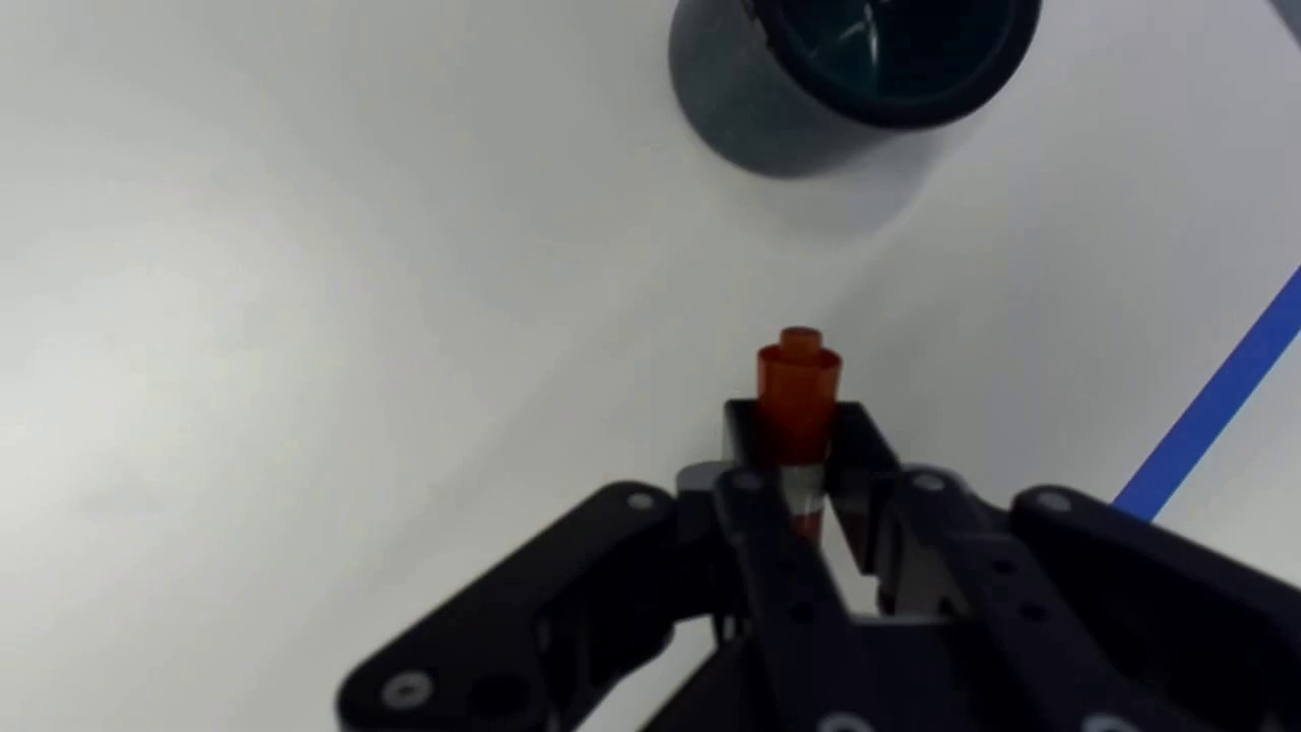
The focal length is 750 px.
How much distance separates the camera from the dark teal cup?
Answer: around 285 mm
